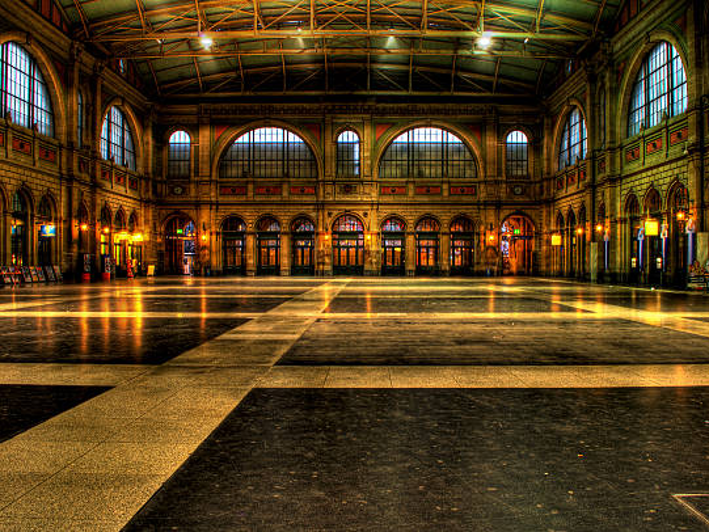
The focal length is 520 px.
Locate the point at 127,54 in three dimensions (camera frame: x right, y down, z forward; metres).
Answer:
(-15.12, -14.13, 35.24)

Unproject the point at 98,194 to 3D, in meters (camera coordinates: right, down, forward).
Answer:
(-17.27, -4.83, 35.77)

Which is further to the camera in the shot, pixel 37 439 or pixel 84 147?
pixel 84 147

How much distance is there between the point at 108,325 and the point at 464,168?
3911 centimetres

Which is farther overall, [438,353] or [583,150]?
[583,150]

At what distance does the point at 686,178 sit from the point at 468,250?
22239 millimetres

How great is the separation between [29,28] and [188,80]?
16010 mm

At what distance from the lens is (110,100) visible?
37.5 m

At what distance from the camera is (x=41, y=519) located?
2.51 metres

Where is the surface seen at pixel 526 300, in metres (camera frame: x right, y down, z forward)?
(5.59, 1.13, 16.80)

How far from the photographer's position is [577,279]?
35502 mm

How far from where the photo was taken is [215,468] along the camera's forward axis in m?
3.22

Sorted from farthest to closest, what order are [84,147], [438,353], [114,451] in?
[84,147], [438,353], [114,451]

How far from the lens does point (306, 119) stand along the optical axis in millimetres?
45110

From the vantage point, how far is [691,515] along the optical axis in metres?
2.53

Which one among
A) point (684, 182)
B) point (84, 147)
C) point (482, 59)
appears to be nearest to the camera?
point (684, 182)

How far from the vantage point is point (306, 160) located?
4574cm

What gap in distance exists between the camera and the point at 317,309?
44.9 ft

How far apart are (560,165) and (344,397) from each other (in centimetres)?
4159

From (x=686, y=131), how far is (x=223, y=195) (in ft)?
114

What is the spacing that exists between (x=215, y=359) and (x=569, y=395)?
169 inches

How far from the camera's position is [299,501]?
277 centimetres

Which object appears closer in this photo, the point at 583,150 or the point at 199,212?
the point at 583,150
